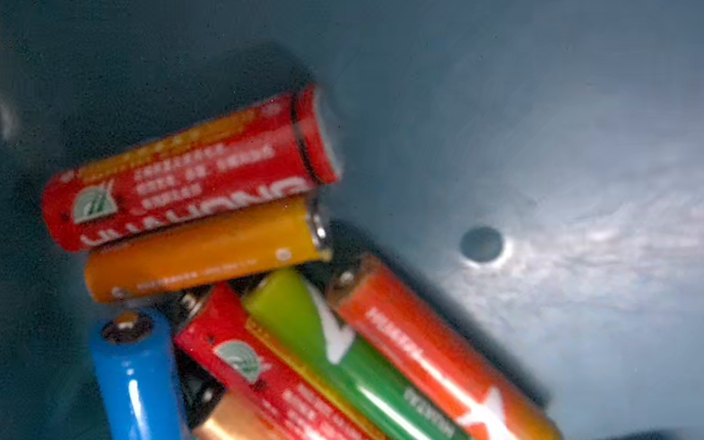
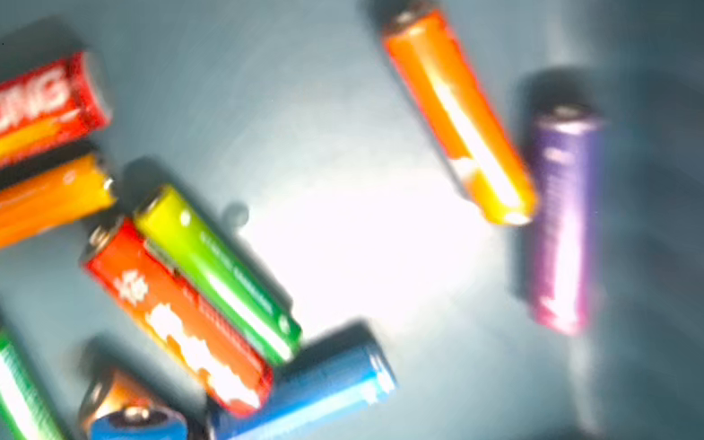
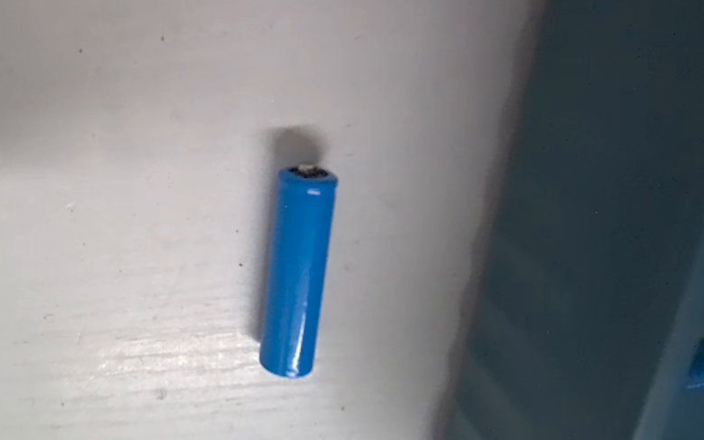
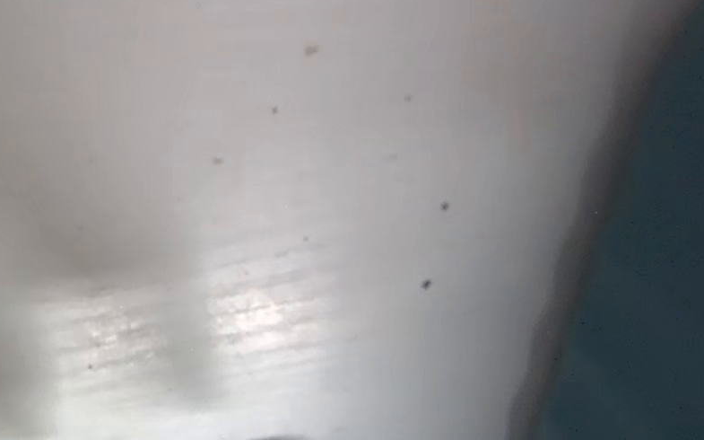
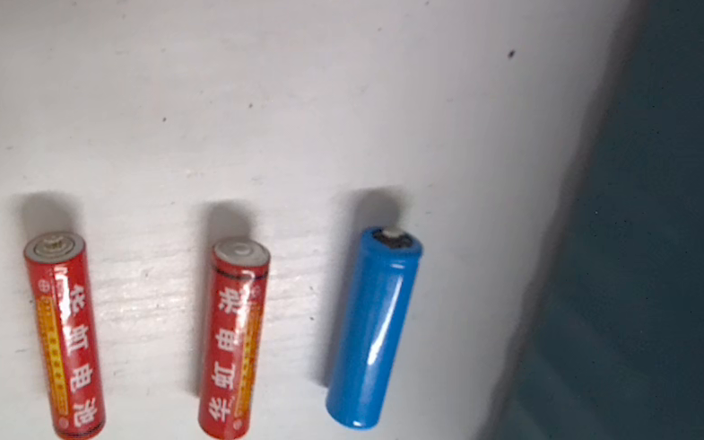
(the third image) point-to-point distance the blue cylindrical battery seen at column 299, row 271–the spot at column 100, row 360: 56 millimeters
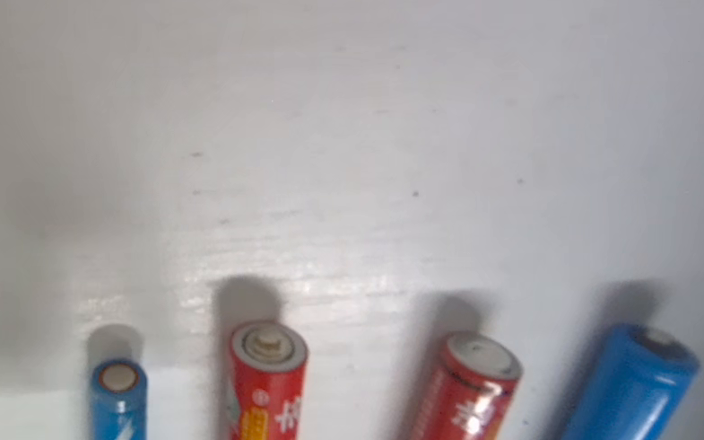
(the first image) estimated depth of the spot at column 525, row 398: 113 millimeters
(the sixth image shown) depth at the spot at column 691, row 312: 148 millimeters
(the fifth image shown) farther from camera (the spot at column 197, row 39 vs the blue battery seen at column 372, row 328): The blue battery seen at column 372, row 328
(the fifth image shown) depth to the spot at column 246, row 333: 135 millimeters
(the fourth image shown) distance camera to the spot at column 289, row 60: 83 millimeters
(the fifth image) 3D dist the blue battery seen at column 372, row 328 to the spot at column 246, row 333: 31 millimeters
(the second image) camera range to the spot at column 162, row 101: 115 millimeters
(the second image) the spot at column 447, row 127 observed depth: 125 millimeters
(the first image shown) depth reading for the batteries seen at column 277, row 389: 104 millimeters
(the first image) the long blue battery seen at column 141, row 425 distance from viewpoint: 94 millimeters
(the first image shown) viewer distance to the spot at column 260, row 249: 93 millimeters
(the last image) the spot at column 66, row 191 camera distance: 84 millimeters
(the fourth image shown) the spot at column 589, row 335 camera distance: 114 millimeters
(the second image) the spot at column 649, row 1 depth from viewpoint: 125 millimeters
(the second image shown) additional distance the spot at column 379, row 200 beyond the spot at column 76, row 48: 29 millimeters
